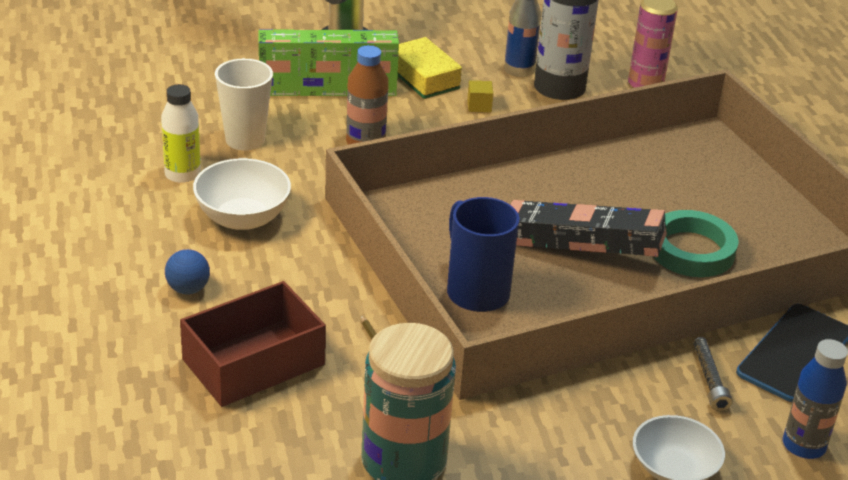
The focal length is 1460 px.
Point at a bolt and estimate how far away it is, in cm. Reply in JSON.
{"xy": [712, 377], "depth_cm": 161.2}
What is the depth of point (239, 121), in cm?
191.5
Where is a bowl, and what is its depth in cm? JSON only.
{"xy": [678, 448], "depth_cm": 154.1}
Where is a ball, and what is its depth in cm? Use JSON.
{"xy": [187, 271], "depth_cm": 167.0}
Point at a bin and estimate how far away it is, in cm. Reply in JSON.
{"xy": [249, 334], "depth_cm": 164.9}
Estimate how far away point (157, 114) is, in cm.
200.7
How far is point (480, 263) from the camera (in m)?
1.661
